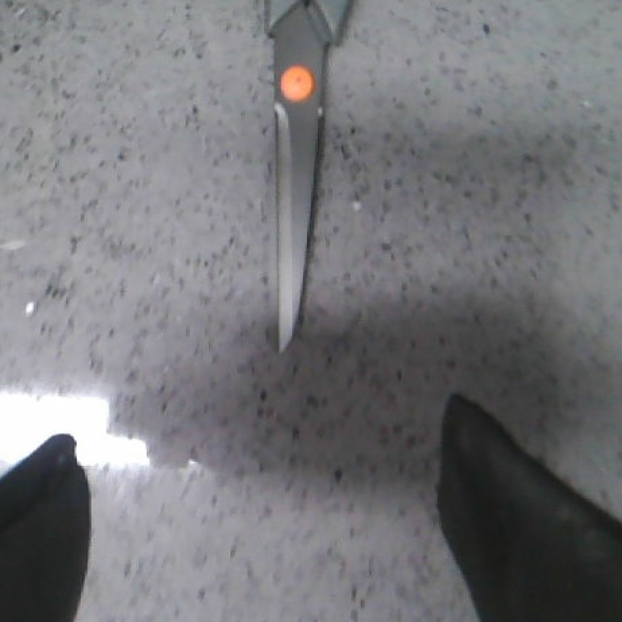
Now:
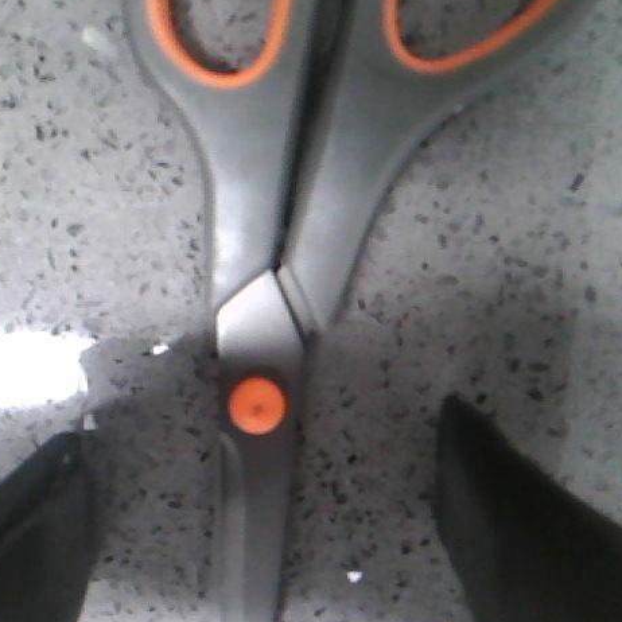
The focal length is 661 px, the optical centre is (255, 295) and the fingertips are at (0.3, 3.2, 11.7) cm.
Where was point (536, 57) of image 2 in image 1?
out of view
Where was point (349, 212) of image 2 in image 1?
out of view
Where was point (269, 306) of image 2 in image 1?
[302, 25]
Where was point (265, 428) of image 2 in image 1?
[301, 96]
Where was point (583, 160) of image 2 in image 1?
out of view
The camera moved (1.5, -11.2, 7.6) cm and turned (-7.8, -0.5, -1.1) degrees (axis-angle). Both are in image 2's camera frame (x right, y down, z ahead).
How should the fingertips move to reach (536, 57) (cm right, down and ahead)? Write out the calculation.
In image 1: out of view, so can't triangulate
Depth ≈ 11.0 cm
Right of the camera = (x − centre x) × depth ÷ focal length = (536 − 255) × 11.0 ÷ 661 = 4.7 cm
Down from the camera = (y − centre y) × depth ÷ focal length = (57 − 295) × 11.0 ÷ 661 = -4.0 cm
Offset = (right, down, depth) − fingertips = (4.7, -4.0, 11.0) − (0.3, 3.2, 11.7) = (4.4, -7.2, -0.7) cm
Would closing now pinch that exact spot? no
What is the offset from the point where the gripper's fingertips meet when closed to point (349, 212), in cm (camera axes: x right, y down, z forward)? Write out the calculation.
In image 1: out of view, so can't triangulate
Depth ≈ 11.4 cm
Right of the camera = (x − centre x) × depth ÷ focal length = (349 − 255) × 11.4 ÷ 661 = 1.6 cm
Down from the camera = (y − centre y) × depth ÷ focal length = (212 − 295) × 11.4 ÷ 661 = -1.4 cm
Offset = (right, down, depth) − fingertips = (1.6, -1.4, 11.4) − (0.3, 3.2, 11.7) = (1.3, -4.6, -0.3) cm
Would closing now pinch that exact spot? no
